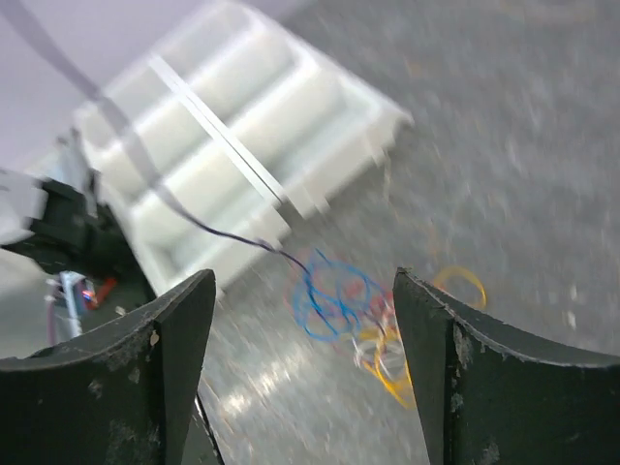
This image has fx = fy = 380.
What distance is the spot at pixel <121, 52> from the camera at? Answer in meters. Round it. About 0.62m.
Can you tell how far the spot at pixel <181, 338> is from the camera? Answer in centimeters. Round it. About 11cm.
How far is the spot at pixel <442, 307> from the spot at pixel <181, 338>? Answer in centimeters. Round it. About 7cm.
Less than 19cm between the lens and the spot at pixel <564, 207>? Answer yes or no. No.
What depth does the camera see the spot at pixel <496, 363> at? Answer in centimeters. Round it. About 7cm.
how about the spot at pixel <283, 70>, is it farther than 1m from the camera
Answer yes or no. No.
